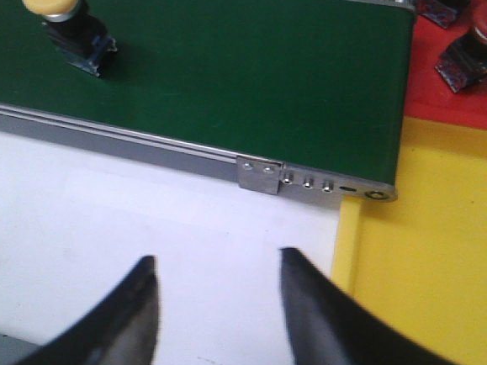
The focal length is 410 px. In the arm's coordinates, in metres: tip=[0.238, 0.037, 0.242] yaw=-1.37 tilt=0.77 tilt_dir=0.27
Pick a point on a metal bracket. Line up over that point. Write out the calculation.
Metal bracket: pixel (257, 172)
Going straight down, the gripper lands at: (245, 327)
Gap right in the picture ≈ 0.016 m
Gap up in the picture ≈ 0.107 m
Picture right, in the arm's axes = (cos(yaw), sin(yaw)) = (cos(-1.37), sin(-1.37)) = (0.199, -0.980)
Picture up, in the arm's axes = (-sin(yaw), cos(yaw)) = (0.980, 0.199)
Move = gap right × picture right + gap up × picture up = 0.016 × (0.199, -0.980) + 0.107 × (0.980, 0.199) = (0.108, 0.006) m
New position = tip + move = (0.238, 0.037) + (0.108, 0.006) = (0.346, 0.043) m
Length of the move = √(0.108² + 0.006²) = 0.108 m
Lined up before the move (within 0.02 m)? 0.108 ≥ 0.02, so no
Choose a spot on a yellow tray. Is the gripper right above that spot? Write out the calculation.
Yellow tray: pixel (411, 258)
Going straight down, the gripper lands at: (245, 327)
Gap right in the picture ≈ 0.132 m
Gap up in the picture ≈ 0.049 m
Picture right, in the arm's axes = (cos(yaw), sin(yaw)) = (cos(-1.37), sin(-1.37)) = (0.199, -0.980)
Picture up, in the arm's axes = (-sin(yaw), cos(yaw)) = (0.980, 0.199)
Move = gap right × picture right + gap up × picture up = 0.132 × (0.199, -0.980) + 0.049 × (0.980, 0.199) = (0.074, -0.120) m
New position = tip + move = (0.238, 0.037) + (0.074, -0.120) = (0.312, -0.083) m
Length of the move = √(0.074² + (-0.120)²) = 0.141 m
Lined up (within 0.02 m)? 0.141 ≥ 0.02, so no
